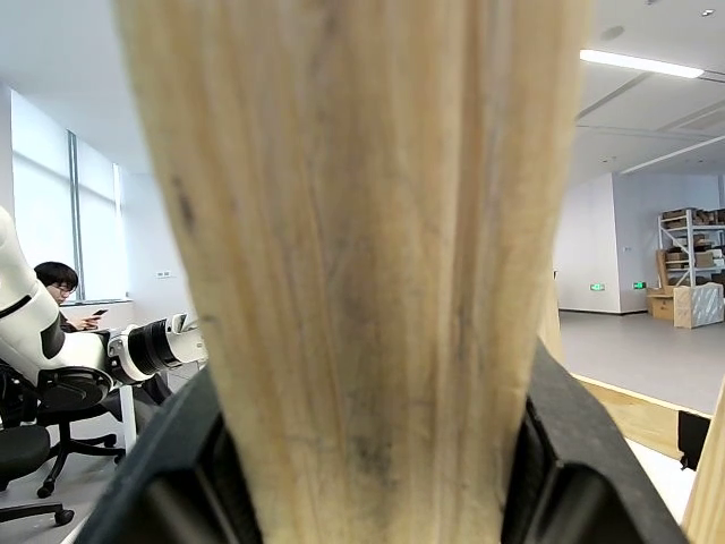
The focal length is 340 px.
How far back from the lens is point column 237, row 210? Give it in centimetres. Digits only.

6

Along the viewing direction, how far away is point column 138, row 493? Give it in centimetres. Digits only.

6

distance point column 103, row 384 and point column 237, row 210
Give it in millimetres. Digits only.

449

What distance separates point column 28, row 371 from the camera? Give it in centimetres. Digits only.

35

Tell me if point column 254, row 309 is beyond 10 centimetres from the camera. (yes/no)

No.

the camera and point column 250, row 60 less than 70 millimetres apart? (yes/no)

Yes.

